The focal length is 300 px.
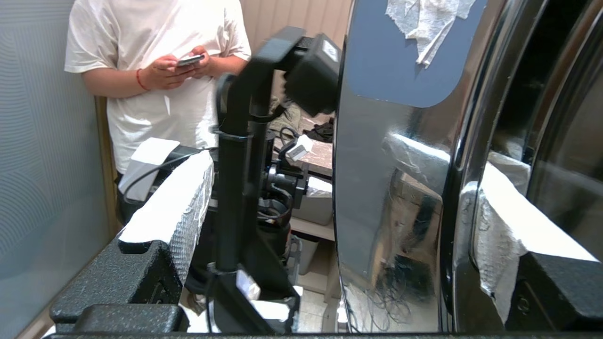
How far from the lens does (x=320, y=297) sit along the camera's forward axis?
69.13 inches

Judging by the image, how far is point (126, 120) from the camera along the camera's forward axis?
978 mm

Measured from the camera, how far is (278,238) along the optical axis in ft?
2.24

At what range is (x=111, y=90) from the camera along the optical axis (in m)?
0.93

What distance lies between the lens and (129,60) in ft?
3.02

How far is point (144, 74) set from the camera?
2.943 ft

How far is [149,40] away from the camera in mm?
890
